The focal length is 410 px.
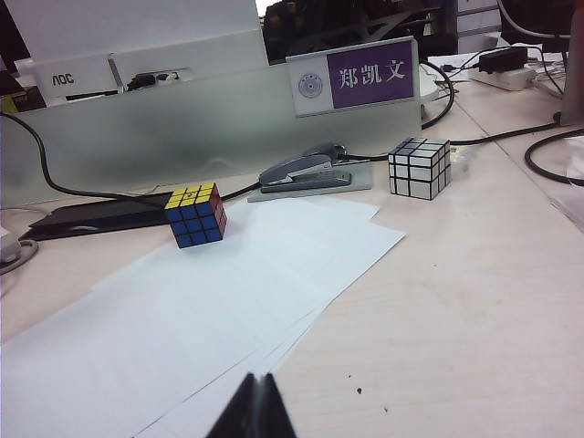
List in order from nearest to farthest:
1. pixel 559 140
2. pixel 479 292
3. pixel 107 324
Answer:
1. pixel 479 292
2. pixel 107 324
3. pixel 559 140

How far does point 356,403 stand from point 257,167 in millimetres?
476

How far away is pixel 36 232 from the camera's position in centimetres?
63.6

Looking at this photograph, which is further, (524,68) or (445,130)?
(524,68)

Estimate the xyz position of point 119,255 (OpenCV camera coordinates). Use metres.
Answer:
(-0.229, 0.049, 0.538)

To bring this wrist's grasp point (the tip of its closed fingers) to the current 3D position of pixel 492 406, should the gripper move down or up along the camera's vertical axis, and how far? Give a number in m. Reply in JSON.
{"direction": "down", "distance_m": 0.085}

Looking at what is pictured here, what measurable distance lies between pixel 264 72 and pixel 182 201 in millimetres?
239

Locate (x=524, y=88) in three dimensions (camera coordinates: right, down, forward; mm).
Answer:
(442, -253, 813)

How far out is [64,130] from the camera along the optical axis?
68.9cm

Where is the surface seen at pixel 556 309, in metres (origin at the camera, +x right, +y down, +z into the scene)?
(0.204, 0.073, 0.329)

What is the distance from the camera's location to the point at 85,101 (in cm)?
66.2

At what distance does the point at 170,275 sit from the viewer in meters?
0.476

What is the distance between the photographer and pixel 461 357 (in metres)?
0.307

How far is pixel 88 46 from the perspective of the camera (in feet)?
2.651

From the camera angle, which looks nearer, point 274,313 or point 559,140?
point 274,313

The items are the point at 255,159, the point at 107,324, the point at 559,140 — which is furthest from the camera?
the point at 255,159

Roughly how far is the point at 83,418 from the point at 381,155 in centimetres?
50.5

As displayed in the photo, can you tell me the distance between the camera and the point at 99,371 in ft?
1.195

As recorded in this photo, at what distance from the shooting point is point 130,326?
410 millimetres

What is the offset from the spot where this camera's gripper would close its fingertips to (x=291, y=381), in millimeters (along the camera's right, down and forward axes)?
(5, 88, 222)

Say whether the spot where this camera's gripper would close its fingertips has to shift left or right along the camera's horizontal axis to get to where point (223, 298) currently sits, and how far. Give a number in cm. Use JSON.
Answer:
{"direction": "left", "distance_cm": 6.6}

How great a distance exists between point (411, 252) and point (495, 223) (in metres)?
0.099

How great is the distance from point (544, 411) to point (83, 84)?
3.059 feet

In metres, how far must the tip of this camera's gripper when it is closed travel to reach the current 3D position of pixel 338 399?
0.224

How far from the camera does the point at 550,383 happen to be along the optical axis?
0.276m

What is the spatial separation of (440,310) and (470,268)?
0.063m

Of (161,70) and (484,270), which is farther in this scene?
(161,70)
